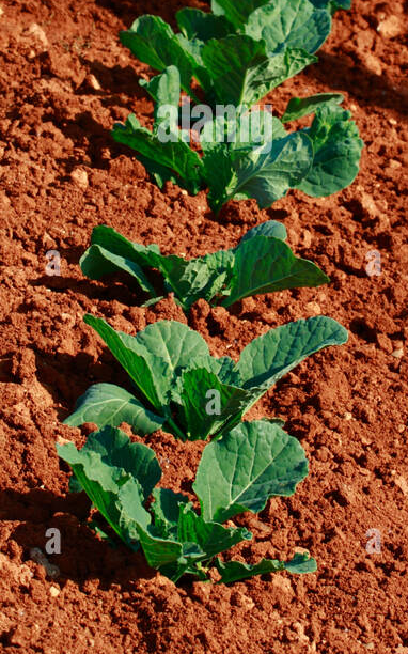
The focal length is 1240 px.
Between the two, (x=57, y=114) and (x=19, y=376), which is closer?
(x=19, y=376)

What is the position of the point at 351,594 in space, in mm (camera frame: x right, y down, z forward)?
(305, 546, 2646)

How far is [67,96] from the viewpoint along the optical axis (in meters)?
3.43

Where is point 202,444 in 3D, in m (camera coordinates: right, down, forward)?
(0.00, 0.26, 2.84)

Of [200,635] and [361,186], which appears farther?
[361,186]

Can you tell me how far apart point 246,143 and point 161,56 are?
0.40 metres

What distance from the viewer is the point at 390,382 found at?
3.06 meters

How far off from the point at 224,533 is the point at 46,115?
4.62 ft

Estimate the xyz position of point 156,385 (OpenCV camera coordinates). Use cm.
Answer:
(-10, 12, 270)

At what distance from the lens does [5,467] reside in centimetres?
267

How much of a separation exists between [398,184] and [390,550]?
1.23m

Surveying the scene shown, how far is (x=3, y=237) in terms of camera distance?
3045 millimetres

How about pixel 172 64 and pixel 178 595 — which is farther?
pixel 172 64

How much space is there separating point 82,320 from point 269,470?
62cm

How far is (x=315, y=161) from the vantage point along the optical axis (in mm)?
3215

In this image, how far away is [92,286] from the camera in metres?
3.07

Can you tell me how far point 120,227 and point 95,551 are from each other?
915 mm

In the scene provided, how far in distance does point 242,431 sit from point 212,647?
0.41m

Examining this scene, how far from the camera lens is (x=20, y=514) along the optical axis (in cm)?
262

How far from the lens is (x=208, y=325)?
10.1 ft

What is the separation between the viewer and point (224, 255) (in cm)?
294
